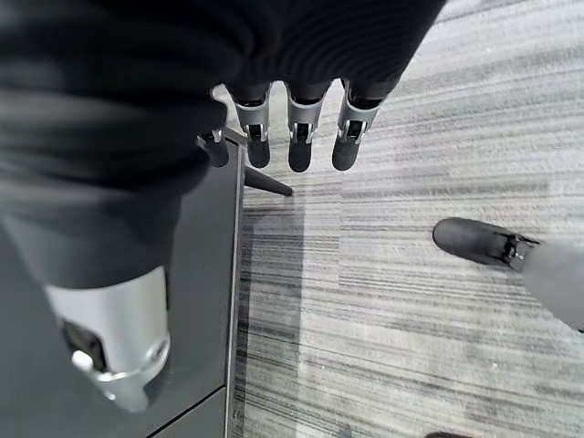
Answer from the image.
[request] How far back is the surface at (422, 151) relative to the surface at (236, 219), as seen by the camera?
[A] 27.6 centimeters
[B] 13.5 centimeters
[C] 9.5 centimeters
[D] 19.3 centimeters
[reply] C
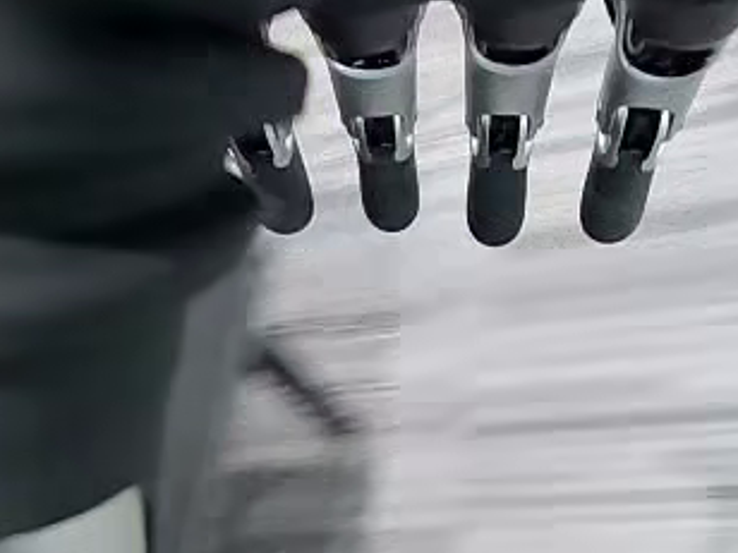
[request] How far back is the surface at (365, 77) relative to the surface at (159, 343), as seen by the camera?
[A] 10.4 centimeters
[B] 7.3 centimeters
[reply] B
